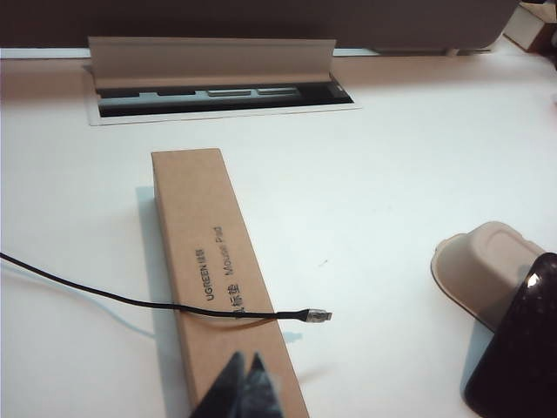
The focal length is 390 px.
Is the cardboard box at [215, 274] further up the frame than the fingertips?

Yes

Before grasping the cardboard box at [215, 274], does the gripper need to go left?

Yes

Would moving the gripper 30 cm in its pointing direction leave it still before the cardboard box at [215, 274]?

No

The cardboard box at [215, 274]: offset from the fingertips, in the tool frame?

4.7 cm left, 11.1 cm down, 17.6 cm forward

